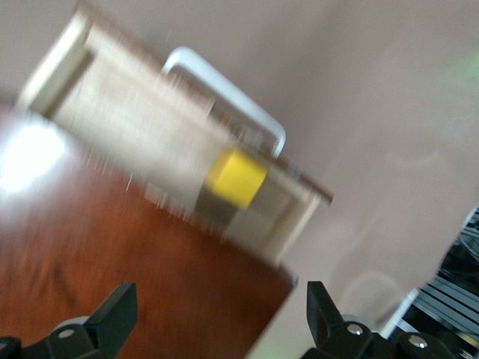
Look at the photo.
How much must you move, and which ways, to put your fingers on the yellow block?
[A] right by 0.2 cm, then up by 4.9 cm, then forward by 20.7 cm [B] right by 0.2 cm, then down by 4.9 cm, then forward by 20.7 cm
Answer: [A] right by 0.2 cm, then up by 4.9 cm, then forward by 20.7 cm
